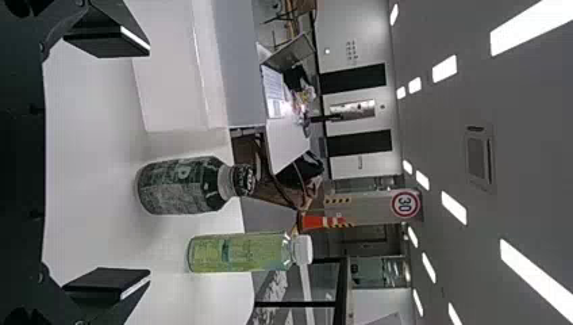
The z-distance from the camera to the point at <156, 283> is 369 millimetres.
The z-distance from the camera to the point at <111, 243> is 309 millimetres.
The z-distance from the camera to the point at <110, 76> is 325 millimetres.
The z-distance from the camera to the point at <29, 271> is 83 millimetres.
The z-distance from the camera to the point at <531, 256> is 2548 millimetres.
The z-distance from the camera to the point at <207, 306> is 483 millimetres.
